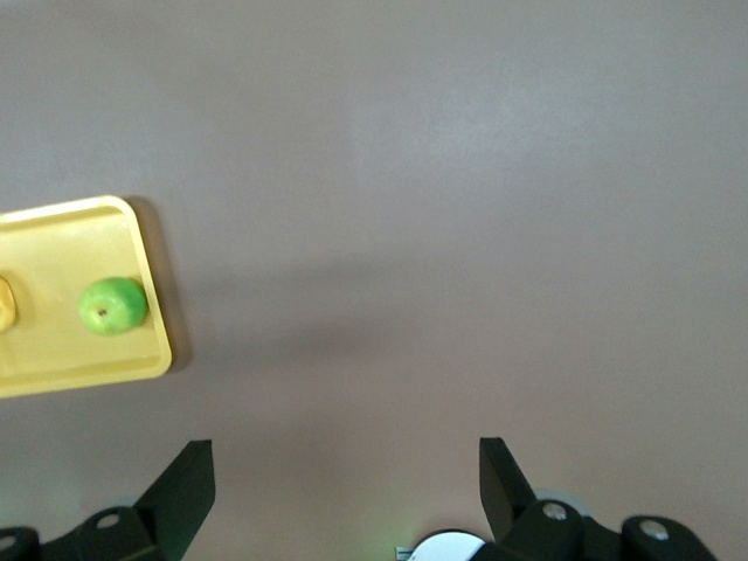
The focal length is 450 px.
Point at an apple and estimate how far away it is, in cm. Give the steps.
Position in the image: (111, 304)
Endpoints: (113, 277), (113, 334)
Span in the image = 334 - 277 = 57 px
Real span ≈ 7.8 cm
Depth = focal length × real span / span in the image = 450 × 7.8 / 57 = 61.6 cm
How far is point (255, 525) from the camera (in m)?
0.73
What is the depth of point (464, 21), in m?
0.56
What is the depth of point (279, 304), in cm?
65.1
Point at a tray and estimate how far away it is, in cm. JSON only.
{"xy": [69, 368], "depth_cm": 69.6}
